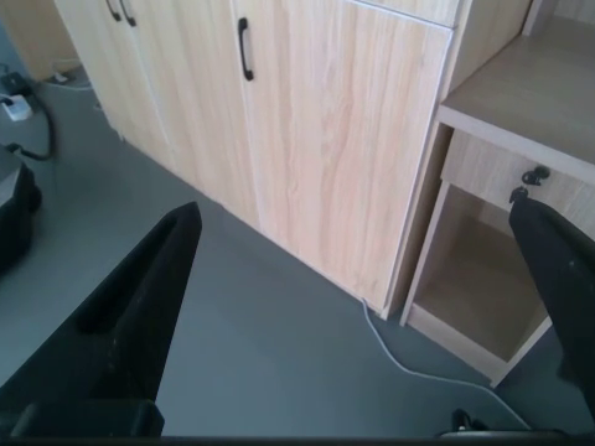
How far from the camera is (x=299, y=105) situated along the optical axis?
2.480ft

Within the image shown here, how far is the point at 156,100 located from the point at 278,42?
514 millimetres

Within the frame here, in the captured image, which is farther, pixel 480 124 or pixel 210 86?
pixel 210 86

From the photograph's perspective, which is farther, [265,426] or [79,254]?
[79,254]

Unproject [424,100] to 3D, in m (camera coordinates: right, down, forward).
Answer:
(0.188, -0.179, 0.590)

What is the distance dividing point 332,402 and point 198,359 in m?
0.34

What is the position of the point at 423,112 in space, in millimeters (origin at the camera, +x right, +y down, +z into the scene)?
(190, -166, 602)

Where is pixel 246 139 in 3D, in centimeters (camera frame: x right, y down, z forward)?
(-11.5, -18.8, 92.5)

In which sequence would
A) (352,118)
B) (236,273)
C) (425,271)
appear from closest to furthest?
(352,118) < (425,271) < (236,273)

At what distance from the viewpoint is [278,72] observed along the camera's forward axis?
742 mm

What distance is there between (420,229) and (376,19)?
16.08 inches

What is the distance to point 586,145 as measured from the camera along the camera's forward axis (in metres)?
0.51

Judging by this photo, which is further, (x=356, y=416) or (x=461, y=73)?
(x=356, y=416)

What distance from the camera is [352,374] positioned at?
955 millimetres

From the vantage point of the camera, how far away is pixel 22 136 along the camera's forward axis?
1570 mm

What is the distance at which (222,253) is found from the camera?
1.19 metres

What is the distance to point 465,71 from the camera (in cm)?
59.6

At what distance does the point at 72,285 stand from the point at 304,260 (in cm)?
66.2

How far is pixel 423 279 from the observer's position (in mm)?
896

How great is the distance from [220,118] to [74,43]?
0.60m

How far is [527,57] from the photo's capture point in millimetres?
660

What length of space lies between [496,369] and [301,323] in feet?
1.54

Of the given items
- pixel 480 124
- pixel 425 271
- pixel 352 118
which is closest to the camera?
pixel 480 124
